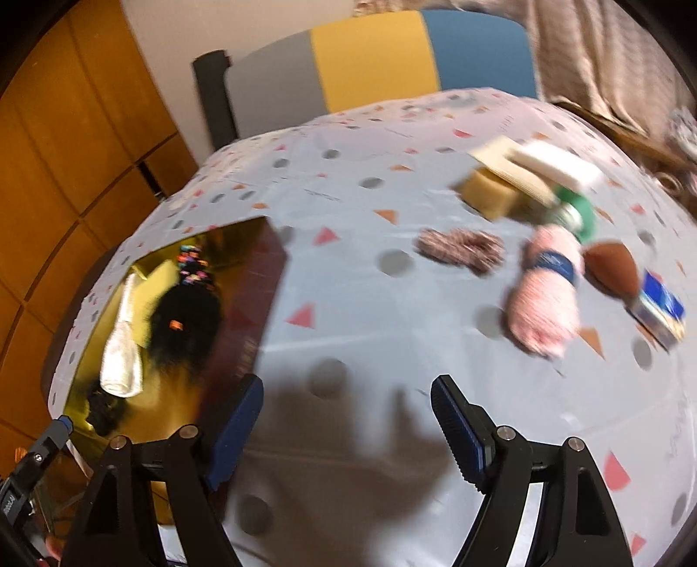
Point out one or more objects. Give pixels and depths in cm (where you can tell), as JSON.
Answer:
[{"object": "blue box", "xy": [662, 310]}, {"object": "pink yarn skein", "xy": [545, 301], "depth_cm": 15.3}, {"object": "white block", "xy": [558, 168], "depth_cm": 17.7}, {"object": "tan sponge", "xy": [488, 192], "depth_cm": 24.6}, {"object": "brown fuzzy scrunchie", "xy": [460, 249], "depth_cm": 22.2}]

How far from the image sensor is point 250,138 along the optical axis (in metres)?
0.695

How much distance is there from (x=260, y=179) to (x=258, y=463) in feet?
1.578

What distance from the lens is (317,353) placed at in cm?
20.4

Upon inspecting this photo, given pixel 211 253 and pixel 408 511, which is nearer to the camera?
pixel 408 511

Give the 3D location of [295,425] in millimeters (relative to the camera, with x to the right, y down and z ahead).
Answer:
(-36, 84, 173)

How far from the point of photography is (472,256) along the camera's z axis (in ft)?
0.716

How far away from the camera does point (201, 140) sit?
1118mm

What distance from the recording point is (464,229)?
9.28 inches

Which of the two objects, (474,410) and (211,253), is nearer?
(474,410)

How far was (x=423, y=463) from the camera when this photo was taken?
140 mm

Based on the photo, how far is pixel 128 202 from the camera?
818mm

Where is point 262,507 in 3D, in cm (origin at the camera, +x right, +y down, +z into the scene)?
(-5.7, 13.9, 13.8)

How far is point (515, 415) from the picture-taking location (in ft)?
0.467

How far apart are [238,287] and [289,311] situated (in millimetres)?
57

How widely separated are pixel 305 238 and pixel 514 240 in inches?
9.05

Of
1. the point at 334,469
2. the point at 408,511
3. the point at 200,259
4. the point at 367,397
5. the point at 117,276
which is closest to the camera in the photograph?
the point at 408,511

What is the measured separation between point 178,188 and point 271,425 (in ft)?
4.610
